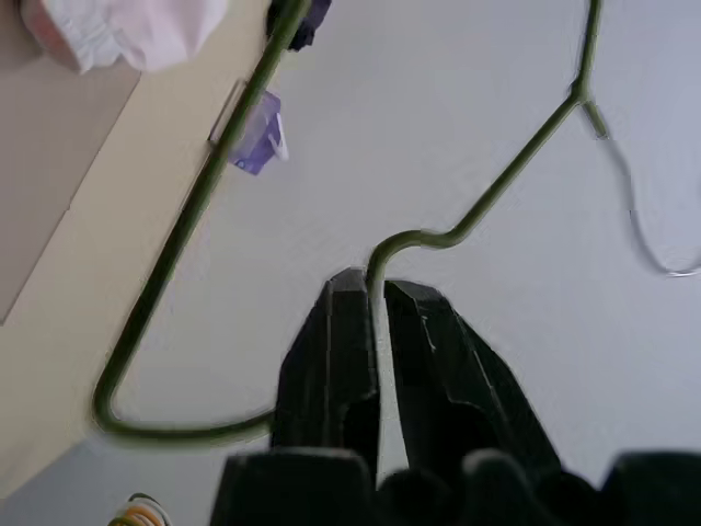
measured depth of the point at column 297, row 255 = 27 inches
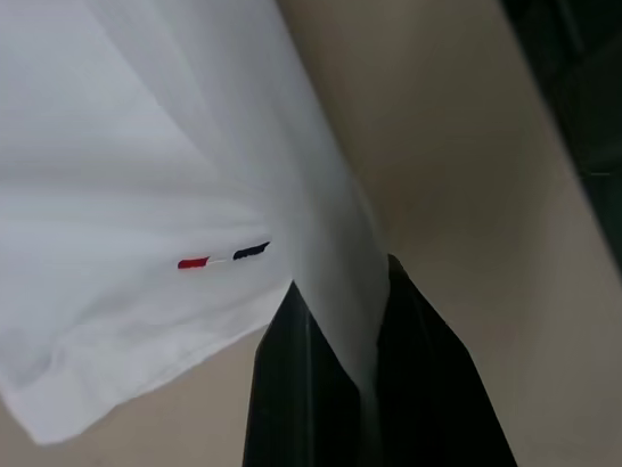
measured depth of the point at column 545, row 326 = 5 inches
